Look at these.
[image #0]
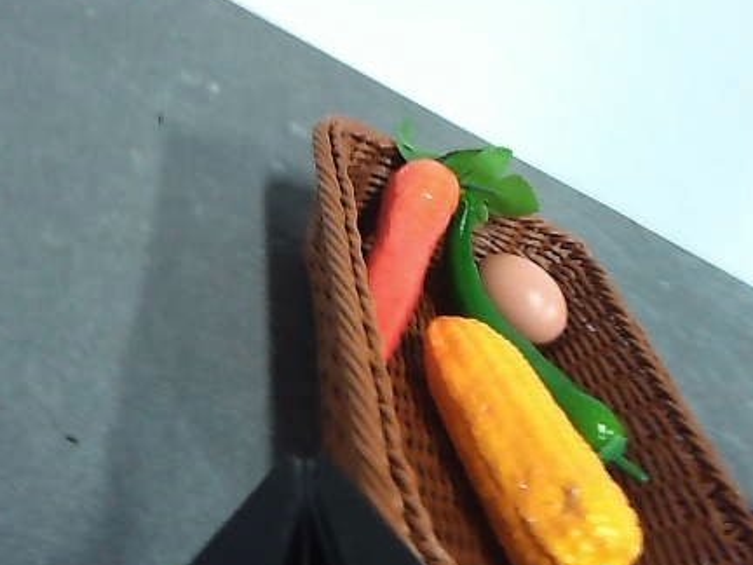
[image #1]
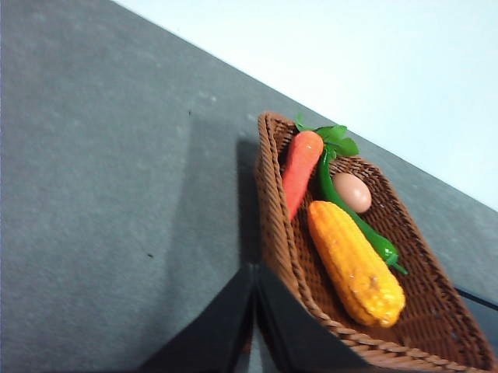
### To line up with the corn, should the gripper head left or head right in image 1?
right

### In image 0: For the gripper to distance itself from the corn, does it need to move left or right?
left

